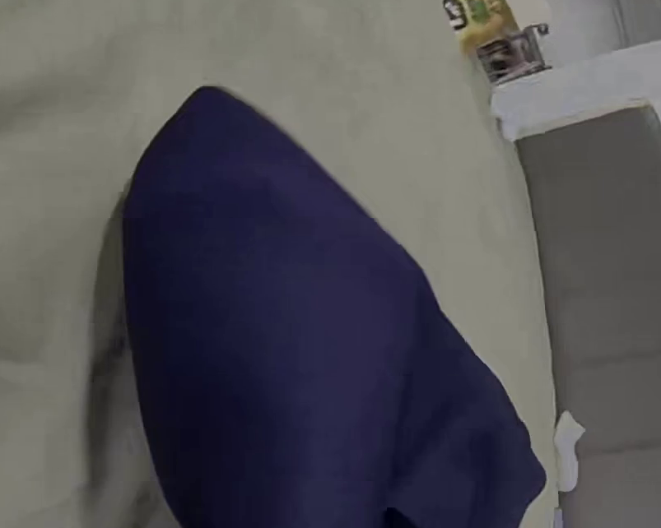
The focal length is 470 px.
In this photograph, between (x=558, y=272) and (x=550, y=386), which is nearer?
(x=550, y=386)

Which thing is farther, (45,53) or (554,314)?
(554,314)

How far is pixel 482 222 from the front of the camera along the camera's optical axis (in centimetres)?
46.0

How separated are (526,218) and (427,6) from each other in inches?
19.04

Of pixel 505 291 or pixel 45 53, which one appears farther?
pixel 505 291

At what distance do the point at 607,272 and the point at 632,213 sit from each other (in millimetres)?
154

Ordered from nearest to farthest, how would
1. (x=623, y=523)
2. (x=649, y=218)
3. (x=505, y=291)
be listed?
(x=505, y=291) < (x=623, y=523) < (x=649, y=218)

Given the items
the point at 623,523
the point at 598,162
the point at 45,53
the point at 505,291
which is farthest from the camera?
the point at 598,162

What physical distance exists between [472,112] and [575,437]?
537mm

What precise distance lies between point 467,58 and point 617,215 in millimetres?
451

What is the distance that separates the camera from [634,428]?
0.651 metres

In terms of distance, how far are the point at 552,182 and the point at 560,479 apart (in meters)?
0.657

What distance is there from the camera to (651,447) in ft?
2.025

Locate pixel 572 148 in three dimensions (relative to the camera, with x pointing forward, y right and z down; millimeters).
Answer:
(1017, 577, -289)

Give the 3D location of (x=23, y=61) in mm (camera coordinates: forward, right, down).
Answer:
(86, -68, -48)

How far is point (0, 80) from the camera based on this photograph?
8.0 centimetres

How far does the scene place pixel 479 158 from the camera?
54.3cm

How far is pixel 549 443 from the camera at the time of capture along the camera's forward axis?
2.045 feet

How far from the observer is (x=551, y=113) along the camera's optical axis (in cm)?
131.1

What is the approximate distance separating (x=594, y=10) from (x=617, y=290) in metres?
9.530

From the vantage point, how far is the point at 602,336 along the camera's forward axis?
766mm

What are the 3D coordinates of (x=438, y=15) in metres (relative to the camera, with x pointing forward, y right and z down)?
(0.607, 0.155, -0.360)

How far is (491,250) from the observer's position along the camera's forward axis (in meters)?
0.465
